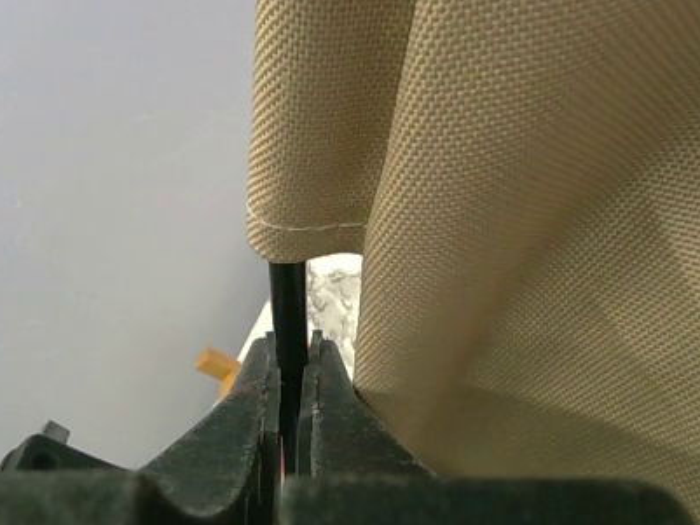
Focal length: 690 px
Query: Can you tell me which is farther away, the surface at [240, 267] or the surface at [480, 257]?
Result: That would be the surface at [240, 267].
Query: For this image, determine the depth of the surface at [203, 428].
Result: 0.095 metres from the camera.
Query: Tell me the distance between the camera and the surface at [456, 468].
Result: It's roughly 0.151 metres from the lens.
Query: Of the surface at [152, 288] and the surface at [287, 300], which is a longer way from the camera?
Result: The surface at [152, 288] sits farther back.
